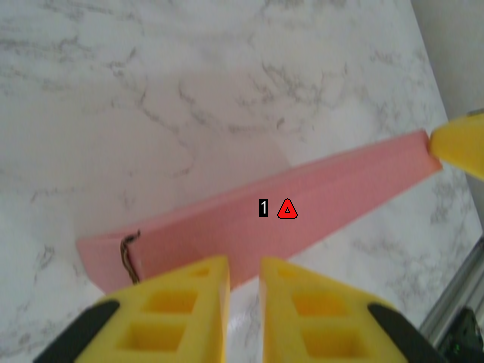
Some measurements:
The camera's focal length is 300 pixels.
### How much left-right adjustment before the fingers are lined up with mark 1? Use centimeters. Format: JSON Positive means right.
{"right_cm": 1.7}

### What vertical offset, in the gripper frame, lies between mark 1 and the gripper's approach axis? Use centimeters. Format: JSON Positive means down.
{"down_cm": -0.6}

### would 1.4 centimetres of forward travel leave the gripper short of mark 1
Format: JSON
{"result": true}

